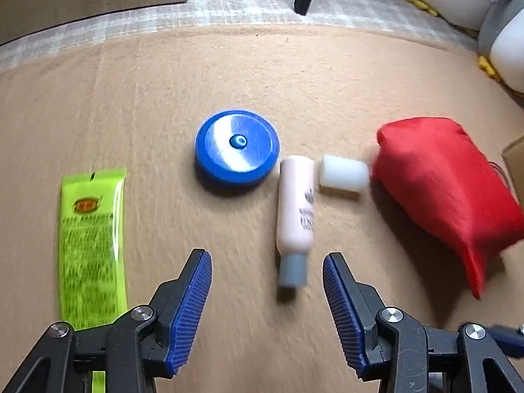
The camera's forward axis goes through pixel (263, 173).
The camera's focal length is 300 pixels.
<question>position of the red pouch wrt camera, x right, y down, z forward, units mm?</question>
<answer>(103, 3, 146)</answer>
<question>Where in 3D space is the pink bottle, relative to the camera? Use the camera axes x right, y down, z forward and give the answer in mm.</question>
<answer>(15, 16, 155)</answer>
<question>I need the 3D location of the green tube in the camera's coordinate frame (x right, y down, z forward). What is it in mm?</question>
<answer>(-95, 34, 138)</answer>
